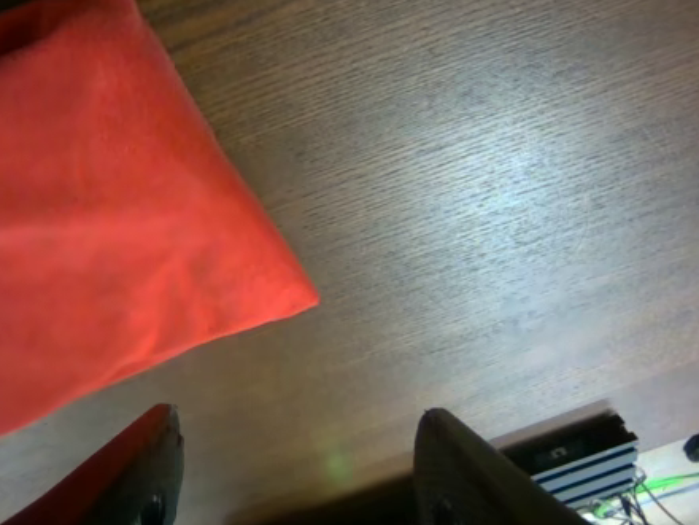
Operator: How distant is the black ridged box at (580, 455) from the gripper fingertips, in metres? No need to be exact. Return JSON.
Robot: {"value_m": 0.33}
